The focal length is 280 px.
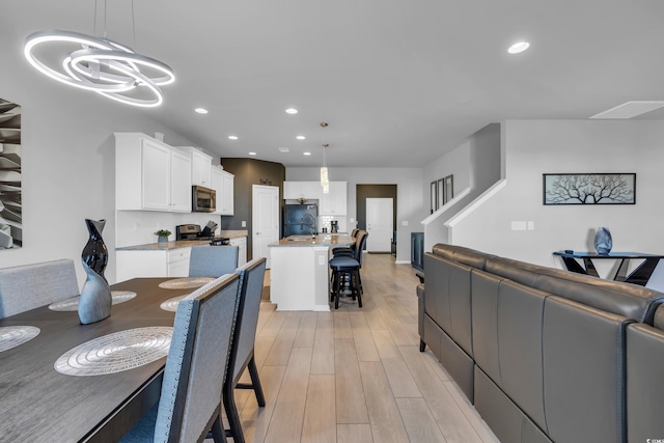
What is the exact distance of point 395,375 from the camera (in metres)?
2.09

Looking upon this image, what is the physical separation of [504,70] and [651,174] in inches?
130

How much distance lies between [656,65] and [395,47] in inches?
100

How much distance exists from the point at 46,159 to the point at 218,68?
173cm

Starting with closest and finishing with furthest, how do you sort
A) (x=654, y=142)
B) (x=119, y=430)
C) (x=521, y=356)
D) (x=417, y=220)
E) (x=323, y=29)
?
(x=119, y=430)
(x=521, y=356)
(x=323, y=29)
(x=654, y=142)
(x=417, y=220)

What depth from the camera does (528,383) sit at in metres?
1.12

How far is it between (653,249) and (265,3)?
18.9ft

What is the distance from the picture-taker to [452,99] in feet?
10.7

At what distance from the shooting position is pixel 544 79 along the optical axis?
9.29 feet

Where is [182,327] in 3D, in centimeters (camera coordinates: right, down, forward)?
(-42, 29, 76)

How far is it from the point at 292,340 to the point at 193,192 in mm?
2973

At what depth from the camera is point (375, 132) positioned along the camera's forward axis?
4.51 meters

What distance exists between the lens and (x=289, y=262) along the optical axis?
11.8ft

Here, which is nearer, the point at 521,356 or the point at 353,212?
the point at 521,356

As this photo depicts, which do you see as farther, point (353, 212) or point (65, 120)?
point (353, 212)

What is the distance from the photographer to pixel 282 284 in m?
3.60

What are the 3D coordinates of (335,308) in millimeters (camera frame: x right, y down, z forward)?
(48, 1151, 3641)

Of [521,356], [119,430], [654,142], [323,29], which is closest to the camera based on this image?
[119,430]

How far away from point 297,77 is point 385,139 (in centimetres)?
257

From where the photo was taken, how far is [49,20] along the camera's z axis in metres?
1.94

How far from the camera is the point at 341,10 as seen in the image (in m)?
1.86

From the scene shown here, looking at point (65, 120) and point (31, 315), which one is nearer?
point (31, 315)

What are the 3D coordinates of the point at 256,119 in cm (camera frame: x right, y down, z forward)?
(-106, -143, 388)
